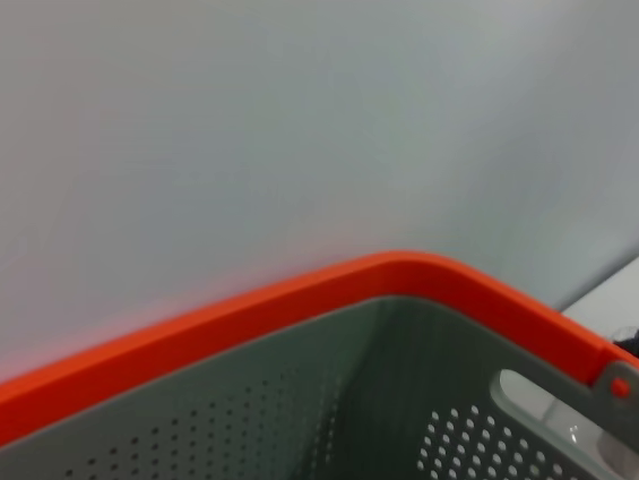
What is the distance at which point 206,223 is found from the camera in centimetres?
28.7

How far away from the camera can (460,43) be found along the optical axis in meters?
0.351

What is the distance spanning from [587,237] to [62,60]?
0.538 m

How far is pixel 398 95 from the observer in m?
0.336

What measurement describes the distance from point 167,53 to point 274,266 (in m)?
0.126

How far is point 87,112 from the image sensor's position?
0.746 feet

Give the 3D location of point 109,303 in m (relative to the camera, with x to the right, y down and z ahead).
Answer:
(-0.083, 0.025, 0.273)

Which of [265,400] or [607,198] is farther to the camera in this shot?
[607,198]

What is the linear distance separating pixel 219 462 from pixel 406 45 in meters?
0.225

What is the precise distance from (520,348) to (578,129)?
22.6 cm

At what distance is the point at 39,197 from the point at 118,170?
29 mm

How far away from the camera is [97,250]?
25.7 cm

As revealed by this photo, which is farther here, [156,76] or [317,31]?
[317,31]

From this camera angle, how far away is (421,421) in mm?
401

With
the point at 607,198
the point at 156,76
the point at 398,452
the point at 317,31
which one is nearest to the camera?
the point at 156,76

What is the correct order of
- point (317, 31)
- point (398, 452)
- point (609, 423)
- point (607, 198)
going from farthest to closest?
point (607, 198), point (398, 452), point (609, 423), point (317, 31)

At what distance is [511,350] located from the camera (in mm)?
352

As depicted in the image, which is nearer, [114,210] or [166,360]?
[114,210]

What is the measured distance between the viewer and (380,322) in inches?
14.78

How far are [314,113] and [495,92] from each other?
5.74 inches

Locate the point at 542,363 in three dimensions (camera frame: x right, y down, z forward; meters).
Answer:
(0.109, 0.061, 0.342)

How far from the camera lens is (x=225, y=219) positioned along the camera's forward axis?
0.294 meters

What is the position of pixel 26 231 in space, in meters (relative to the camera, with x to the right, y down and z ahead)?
(-0.099, -0.003, 0.233)
